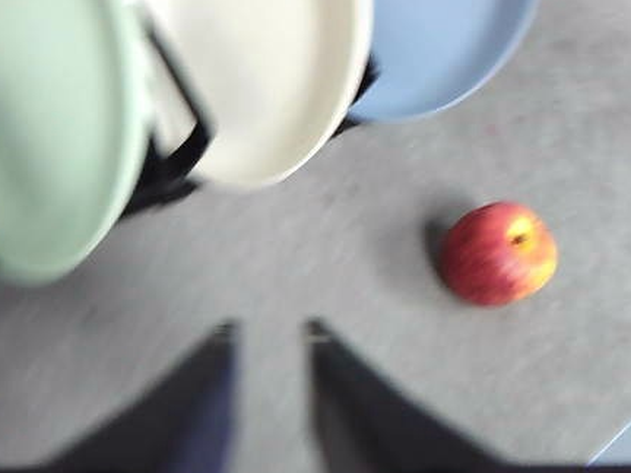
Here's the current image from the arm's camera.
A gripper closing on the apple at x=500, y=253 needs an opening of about 3.3 inches.
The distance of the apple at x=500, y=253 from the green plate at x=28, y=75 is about 12.6 inches.
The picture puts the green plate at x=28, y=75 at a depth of 13.7 inches.
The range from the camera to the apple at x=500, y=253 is 18.0 inches.
